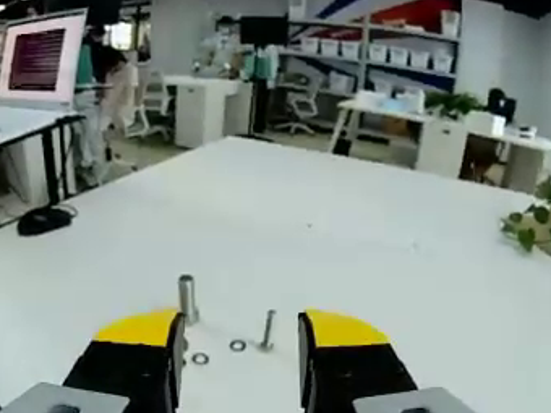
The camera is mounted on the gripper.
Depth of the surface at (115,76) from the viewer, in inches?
85.1

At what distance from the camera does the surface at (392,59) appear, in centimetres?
491.7

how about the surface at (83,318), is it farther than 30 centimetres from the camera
yes

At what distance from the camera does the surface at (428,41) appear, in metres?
4.646

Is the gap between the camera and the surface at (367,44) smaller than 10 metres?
yes

